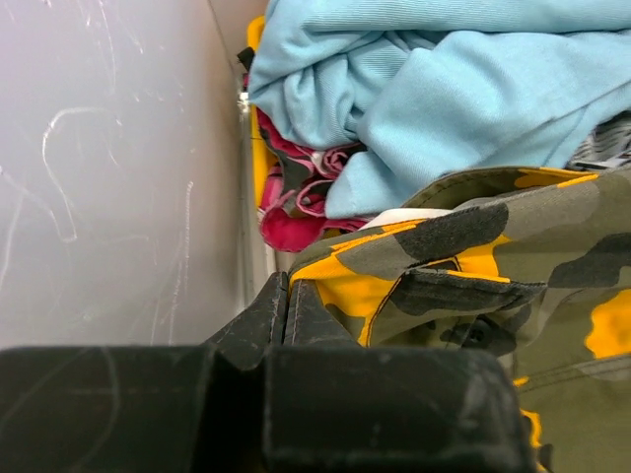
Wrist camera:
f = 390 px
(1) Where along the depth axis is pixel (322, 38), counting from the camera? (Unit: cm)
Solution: 27.5cm
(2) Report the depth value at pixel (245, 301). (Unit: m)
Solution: 0.382m
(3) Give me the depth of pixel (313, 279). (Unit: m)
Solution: 0.134m
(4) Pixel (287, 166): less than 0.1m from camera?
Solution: No
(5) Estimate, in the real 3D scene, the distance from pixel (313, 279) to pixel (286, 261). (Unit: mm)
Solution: 237mm
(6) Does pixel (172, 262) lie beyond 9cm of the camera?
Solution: Yes
